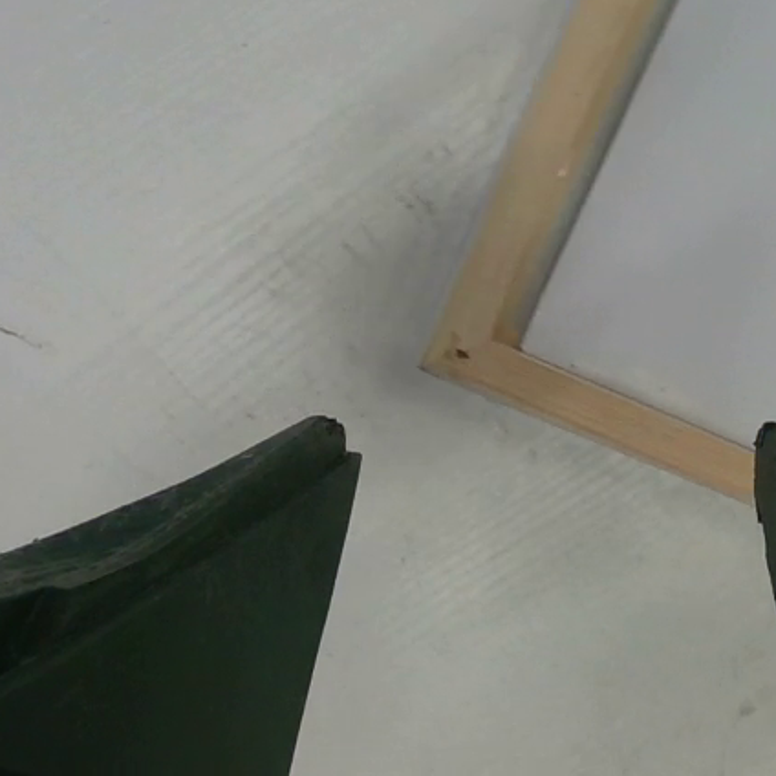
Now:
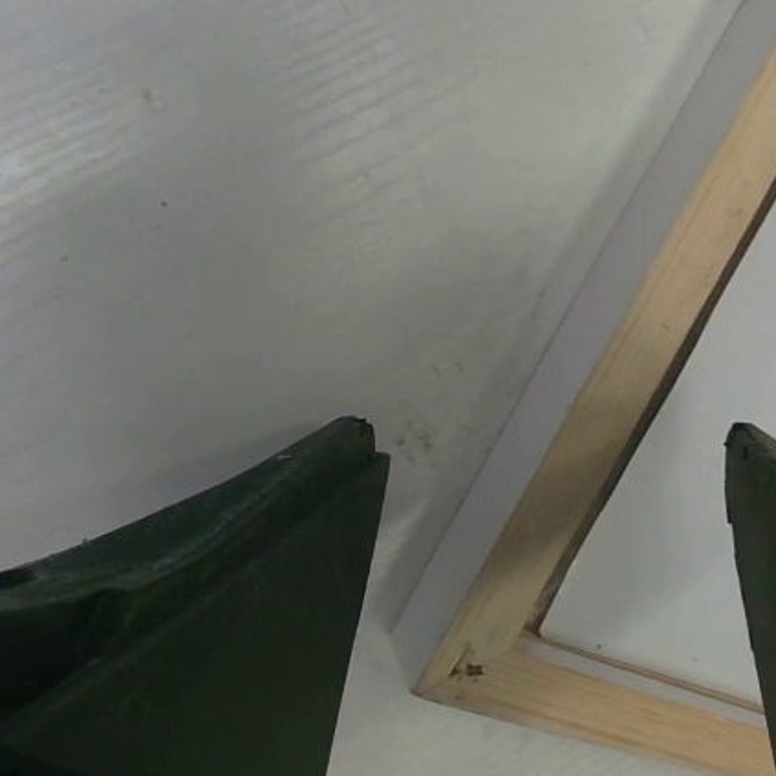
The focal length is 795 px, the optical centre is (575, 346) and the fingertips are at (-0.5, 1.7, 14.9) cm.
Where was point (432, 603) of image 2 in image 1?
[431, 304]
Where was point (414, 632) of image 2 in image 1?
[419, 325]
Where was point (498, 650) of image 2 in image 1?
[478, 341]
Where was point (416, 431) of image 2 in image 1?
[422, 199]
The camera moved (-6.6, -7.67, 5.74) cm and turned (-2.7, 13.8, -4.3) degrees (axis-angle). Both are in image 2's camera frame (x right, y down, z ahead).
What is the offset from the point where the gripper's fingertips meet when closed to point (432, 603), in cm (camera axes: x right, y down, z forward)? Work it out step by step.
In image 1: (431, 304)
Lens distortion: small
Corrected for the turn = (431, 304) rotated by (2.7, -13.8, 4.3) degrees = (224, 242)
Shift in y = 242 - 603 = -361 px
Pixels from centre = 242 - 346 = -104 px
Depth = (focal length · move down - pixels from centre · move ahead) / shift = (795 · (-7.67) - (-104) · 5.74) / (-361) = (-6097.65 - (-596.96)) / (-361) = -5500.69 / (-361) = 15.2 cm
Right of the camera = (x - centre x) · depth / focal length = (432 - 575) · 15.2 / 795 = -2.7 cm
Down from the camera = (y - centre y) · depth / focal length = (603 - 346) · 15.2 / 795 = 4.9 cm
From the fingertips = (right, down, depth) - fingertips = (-2.7, 4.9, 15.2) - (-0.5, 1.7, 14.9) = (-2.2, 3.2, 0.3) cm
Is that point where the fingertips would close? no
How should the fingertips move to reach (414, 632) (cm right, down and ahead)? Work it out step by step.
In image 1: (419, 325)
Lens distortion: small
Corrected for the turn = (419, 325) rotated by (2.7, -13.8, 4.3) degrees = (209, 264)
Shift in y = 264 - 632 = -368 px
Pixels from centre = 264 - 346 = -82 px
Depth = (focal length · move down - pixels from centre · move ahead) / shift = (795 · (-7.67) - (-82) · 5.74) / (-368) = (-6097.65 - (-470.68)) / (-368) = -5626.97 / (-368) = 15.3 cm
Right of the camera = (x - centre x) · depth / focal length = (414 - 575) · 15.3 / 795 = -3.1 cm
Down from the camera = (y - centre y) · depth / focal length = (632 - 346) · 15.3 / 795 = 5.5 cm
From the fingertips = (right, down, depth) - fingertips = (-3.1, 5.5, 15.3) - (-0.5, 1.7, 14.9) = (-2.6, 3.8, 0.4) cm
Is that point where the fingertips would close? no
